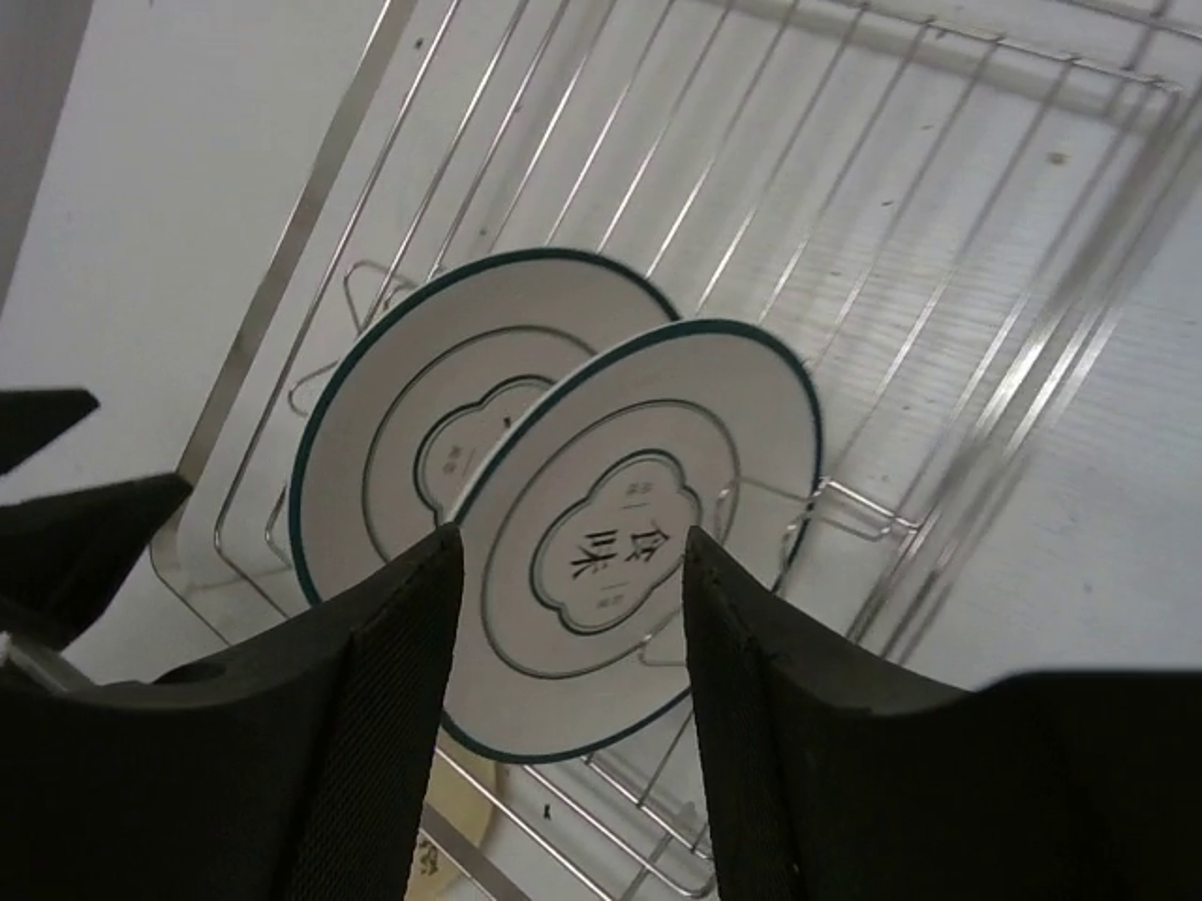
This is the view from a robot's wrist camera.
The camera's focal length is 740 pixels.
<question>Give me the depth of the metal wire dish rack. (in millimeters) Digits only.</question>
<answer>322</answer>
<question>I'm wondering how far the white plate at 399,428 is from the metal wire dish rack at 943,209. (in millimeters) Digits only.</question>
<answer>252</answer>
